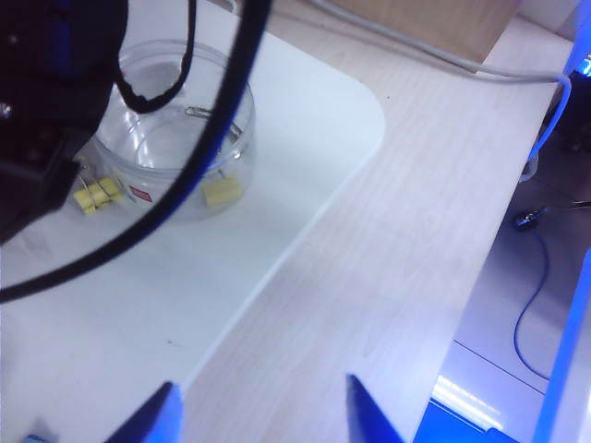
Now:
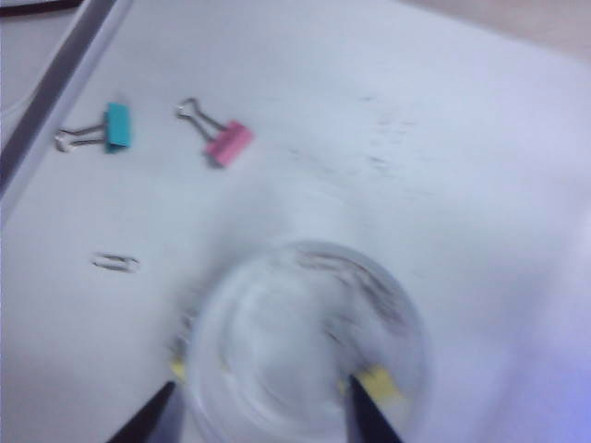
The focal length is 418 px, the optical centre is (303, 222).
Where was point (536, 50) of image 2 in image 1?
[335, 70]
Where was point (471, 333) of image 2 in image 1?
[255, 232]
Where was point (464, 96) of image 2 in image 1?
[284, 86]
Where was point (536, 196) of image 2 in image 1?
[318, 153]
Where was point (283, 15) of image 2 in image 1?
[173, 14]
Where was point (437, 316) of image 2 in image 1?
[233, 216]
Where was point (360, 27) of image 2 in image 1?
[224, 32]
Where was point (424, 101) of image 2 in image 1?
[257, 84]
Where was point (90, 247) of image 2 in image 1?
out of view
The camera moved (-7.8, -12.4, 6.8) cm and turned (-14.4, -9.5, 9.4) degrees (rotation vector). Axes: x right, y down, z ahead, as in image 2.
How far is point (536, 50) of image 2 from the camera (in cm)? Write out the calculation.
In image 1: (335, 70)
Lens distortion: small
With the camera's turn undone = (335, 70) rotated by (14.4, 9.5, -9.4) degrees = (377, -80)
Shift in x = 377 - 536 = -159 px
Pixels from centre = 377 - 303 = 74 px
Depth = (focal length · move right - pixels from centre · move ahead) / shift = (418 · (-7.8) - 74 · 6.8) / (-159) = (-3260.4 - 503.2) / (-159) = -3763.6 / (-159) = 23.7 cm
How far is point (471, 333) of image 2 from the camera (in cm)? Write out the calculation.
In image 1: (255, 232)
Lens distortion: small
With the camera's turn undone = (255, 232) rotated by (14.4, 9.5, -9.4) degrees = (318, 128)
Shift in y = 128 - 333 = -205 px
Pixels from centre = 128 - 222 = -94 px
Depth = (focal length · move down - pixels from centre · move ahead) / shift = (418 · (-12.4) - (-94) · 6.8) / (-205) = (-5183.2 - (-639.2)) / (-205) = -4544 / (-205) = 22.2 cm
